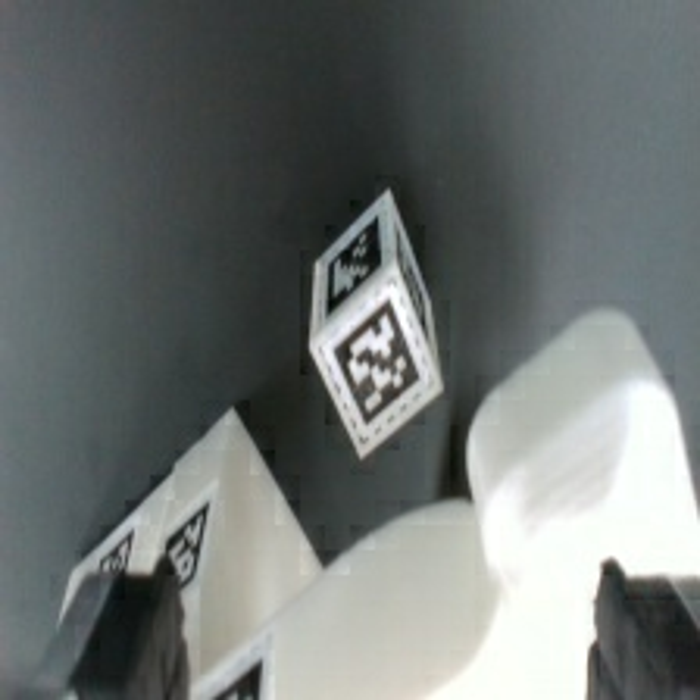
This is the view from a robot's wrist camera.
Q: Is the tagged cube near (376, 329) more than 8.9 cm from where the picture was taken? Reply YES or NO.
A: YES
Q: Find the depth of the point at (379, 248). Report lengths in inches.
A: About 6.0 in
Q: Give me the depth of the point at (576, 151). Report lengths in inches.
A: About 6.4 in
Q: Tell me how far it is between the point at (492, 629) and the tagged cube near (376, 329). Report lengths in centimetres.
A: About 6.8 cm
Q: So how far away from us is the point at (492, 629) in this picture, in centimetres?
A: About 9.1 cm
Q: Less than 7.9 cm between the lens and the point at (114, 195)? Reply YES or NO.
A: NO
